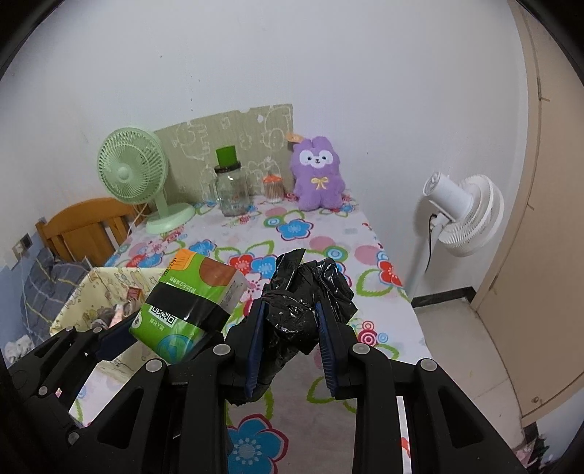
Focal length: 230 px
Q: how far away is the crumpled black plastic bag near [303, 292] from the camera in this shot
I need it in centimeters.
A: Approx. 12.4 centimeters
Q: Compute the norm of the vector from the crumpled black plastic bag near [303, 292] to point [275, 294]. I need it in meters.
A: Approx. 0.016 meters
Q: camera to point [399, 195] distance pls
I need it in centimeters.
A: Approx. 72.6 centimeters
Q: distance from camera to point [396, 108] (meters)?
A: Approx. 0.547 meters
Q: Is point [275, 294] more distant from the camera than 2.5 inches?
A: Yes
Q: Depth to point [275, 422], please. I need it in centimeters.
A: Approx. 19.8 centimeters
